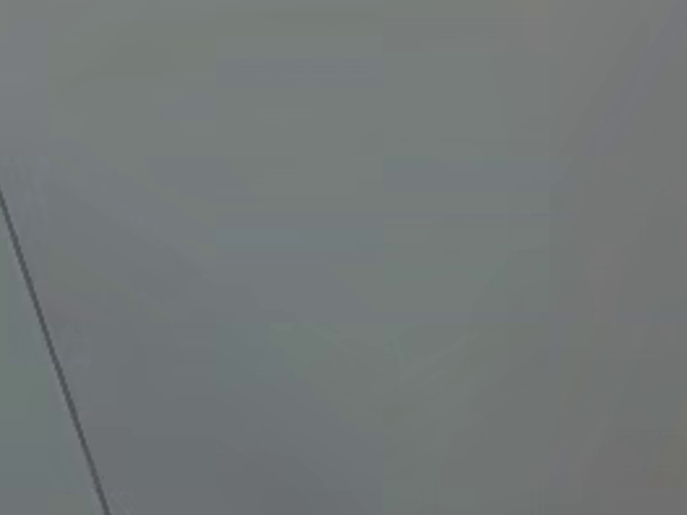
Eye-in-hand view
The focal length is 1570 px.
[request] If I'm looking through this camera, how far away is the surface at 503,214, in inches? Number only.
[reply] 20.9
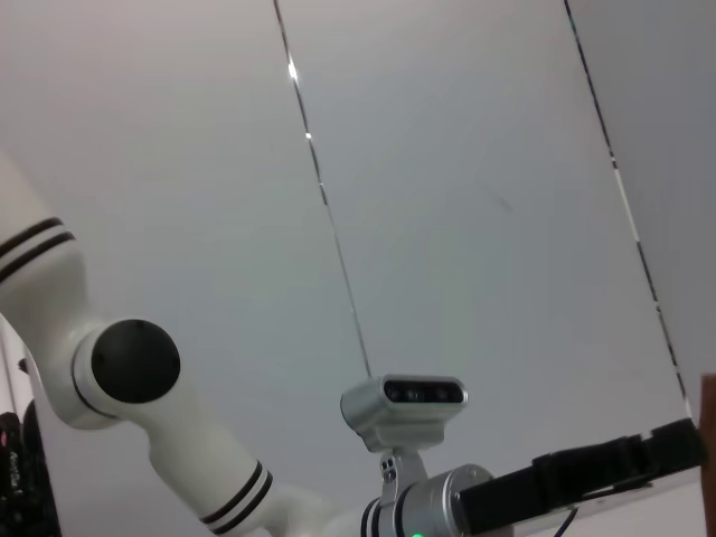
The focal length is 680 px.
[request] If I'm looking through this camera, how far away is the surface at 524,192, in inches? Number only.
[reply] 36.4
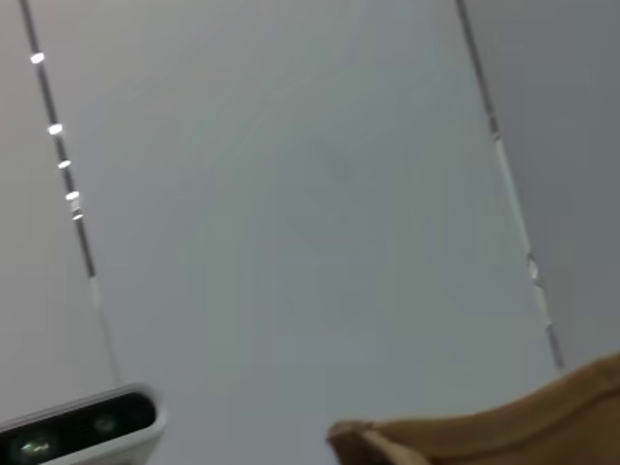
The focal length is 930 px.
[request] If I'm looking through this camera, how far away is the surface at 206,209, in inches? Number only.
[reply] 32.6
